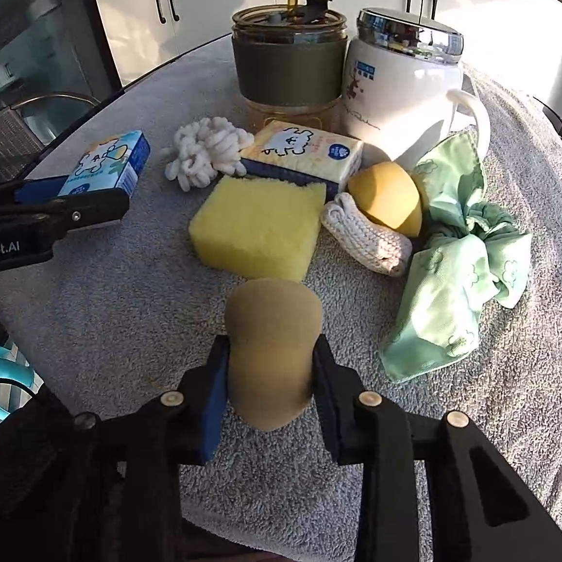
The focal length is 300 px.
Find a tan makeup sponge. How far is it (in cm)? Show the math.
Position in the image: (273, 349)
Endpoints: (229, 355), (312, 355)
Size in the image = 312 - 229 = 83 px
True size ~ 2.9 cm
Distance = focal length * true size / size in the image = 300 * 2.9 / 83 = 10.5 cm
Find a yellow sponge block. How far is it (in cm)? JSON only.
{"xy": [259, 227], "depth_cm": 15.4}
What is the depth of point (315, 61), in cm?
16.6
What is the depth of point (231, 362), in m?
0.100
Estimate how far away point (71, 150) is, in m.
0.278
